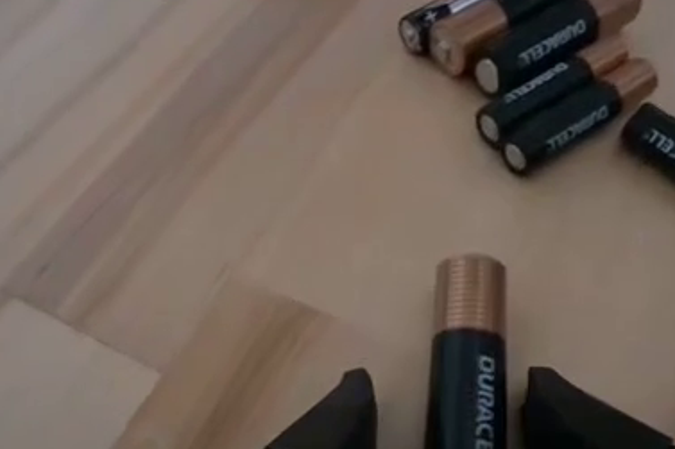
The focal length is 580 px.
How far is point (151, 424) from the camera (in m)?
0.112
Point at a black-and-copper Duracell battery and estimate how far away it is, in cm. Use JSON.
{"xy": [464, 439], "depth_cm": 9.8}
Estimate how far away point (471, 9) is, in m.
0.146
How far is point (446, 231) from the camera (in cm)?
13.0
